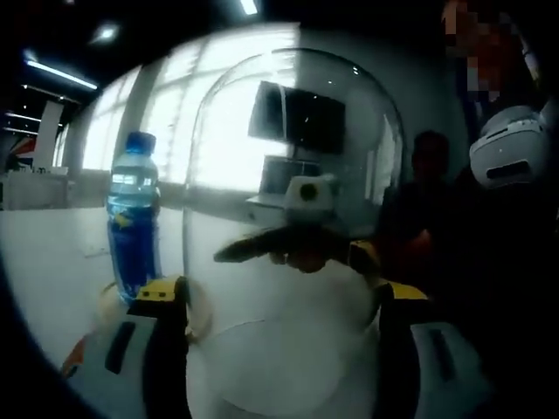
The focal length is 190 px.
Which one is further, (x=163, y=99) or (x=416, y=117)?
(x=163, y=99)

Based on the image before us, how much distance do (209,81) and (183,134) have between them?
0.63 metres

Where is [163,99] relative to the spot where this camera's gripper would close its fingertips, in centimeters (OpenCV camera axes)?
(-143.7, -127.3, 149.7)

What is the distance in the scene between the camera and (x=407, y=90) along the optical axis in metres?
1.11

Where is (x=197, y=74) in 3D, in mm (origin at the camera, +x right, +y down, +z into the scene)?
(-961, -1424, 1542)

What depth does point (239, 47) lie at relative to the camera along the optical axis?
1.47m

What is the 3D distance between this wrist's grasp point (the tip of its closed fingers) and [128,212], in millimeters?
160

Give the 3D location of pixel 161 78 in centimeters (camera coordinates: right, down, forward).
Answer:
(-167.4, -167.8, 168.0)

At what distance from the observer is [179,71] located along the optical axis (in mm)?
1615

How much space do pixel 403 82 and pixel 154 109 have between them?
2696mm

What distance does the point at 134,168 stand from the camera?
0.14 m

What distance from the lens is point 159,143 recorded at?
157.2 centimetres

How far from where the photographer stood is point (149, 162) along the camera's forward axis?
6.36 inches

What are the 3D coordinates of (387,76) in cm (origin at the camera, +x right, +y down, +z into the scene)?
(90.7, -109.8, 114.8)

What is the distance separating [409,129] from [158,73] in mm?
3115

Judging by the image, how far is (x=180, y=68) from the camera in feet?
5.30

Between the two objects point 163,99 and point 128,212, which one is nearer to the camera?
point 128,212

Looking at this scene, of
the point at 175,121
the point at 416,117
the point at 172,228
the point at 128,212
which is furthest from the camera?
the point at 175,121

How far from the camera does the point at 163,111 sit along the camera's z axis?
1.60 metres

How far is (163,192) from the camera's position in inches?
60.67

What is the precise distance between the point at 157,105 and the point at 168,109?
0.29 m

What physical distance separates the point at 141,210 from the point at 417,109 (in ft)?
5.74

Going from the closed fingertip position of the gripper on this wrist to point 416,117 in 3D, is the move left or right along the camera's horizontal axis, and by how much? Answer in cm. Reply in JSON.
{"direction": "right", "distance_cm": 107.2}

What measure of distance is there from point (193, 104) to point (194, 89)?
21.6 centimetres

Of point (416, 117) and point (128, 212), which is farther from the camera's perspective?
point (416, 117)

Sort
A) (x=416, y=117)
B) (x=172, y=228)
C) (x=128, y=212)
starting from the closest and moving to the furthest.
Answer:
(x=128, y=212)
(x=172, y=228)
(x=416, y=117)
